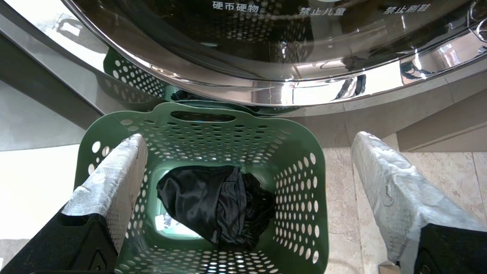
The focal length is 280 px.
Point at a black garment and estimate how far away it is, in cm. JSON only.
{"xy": [216, 200], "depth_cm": 58.9}
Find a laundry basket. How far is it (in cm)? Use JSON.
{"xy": [195, 136], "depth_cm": 52.9}
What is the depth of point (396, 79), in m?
0.339
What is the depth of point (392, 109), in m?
0.468
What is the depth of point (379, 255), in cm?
65.6
